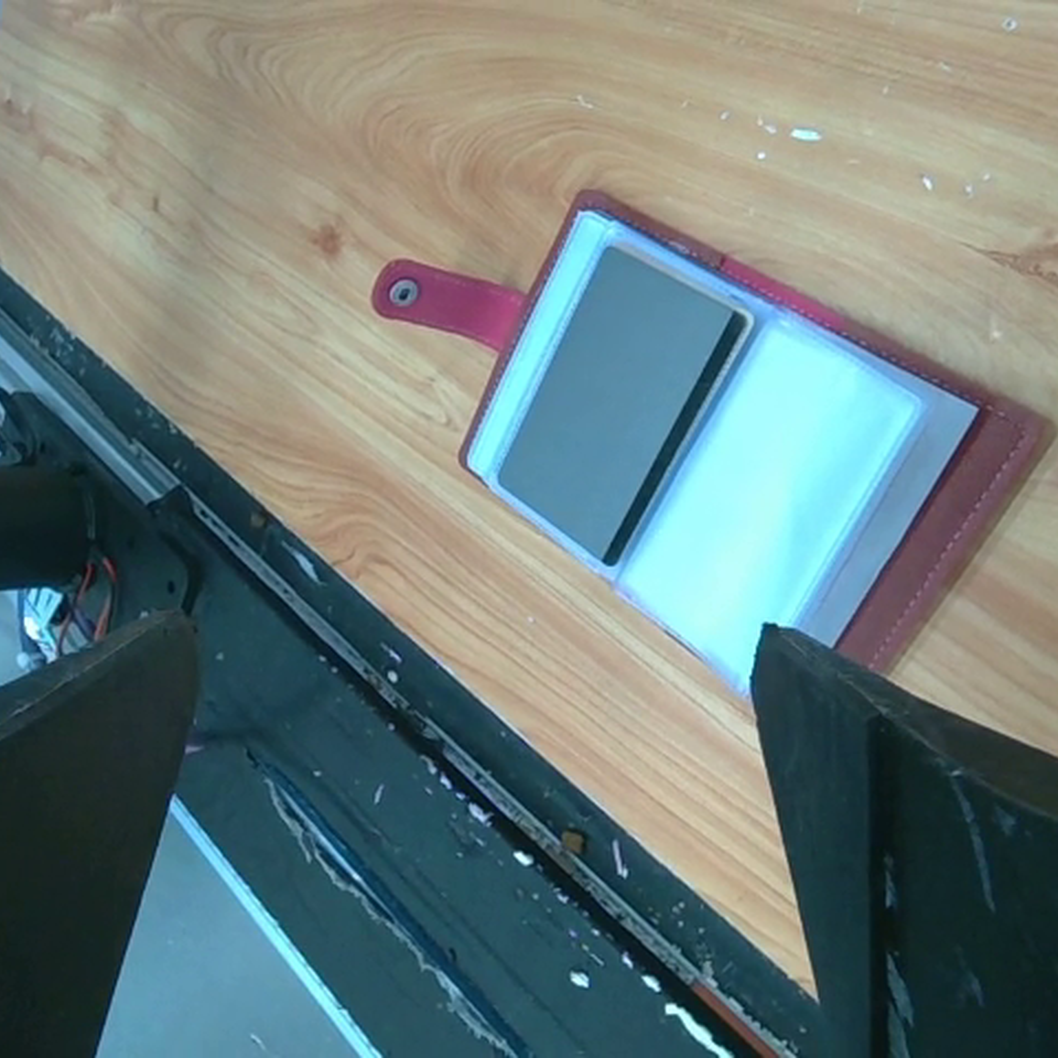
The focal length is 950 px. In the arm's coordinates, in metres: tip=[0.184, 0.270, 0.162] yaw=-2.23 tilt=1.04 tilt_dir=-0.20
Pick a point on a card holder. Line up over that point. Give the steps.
Card holder: at (865, 490)
Where the gripper would land: (792, 590)
Error right in the picture ≈ 0.020 m
Error up in the picture ≈ 0.027 m
Picture right, in the arm's axes = (cos(yaw), sin(yaw)) = (cos(-2.23), sin(-2.23)) = (-0.612, -0.790)
Picture up, in the arm's axes = (-sin(yaw), cos(yaw)) = (0.790, -0.612)
Move = error right · picture right + error up · picture up = 0.020 · (-0.612, -0.790) + 0.027 · (0.790, -0.612) = (0.009, -0.032) m
Target = tip + move = (0.184, 0.270) + (0.009, -0.032) = (0.193, 0.238) m
Length of the move = √(0.009² + (-0.032)²) = 0.033 m
Lined up to begin with (within 0.02 m)? 0.033 ≥ 0.02, so no
